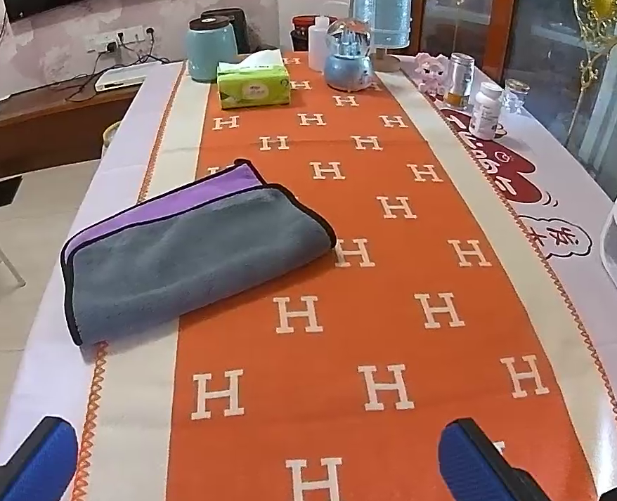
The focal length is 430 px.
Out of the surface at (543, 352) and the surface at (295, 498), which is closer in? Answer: The surface at (295, 498).
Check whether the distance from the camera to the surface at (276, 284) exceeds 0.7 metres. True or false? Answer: False.
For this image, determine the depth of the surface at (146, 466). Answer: About 0.302 metres.
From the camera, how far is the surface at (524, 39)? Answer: About 0.880 metres.
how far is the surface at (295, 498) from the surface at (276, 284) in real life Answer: About 0.228 metres.
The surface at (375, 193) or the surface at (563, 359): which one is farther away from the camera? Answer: The surface at (375, 193).
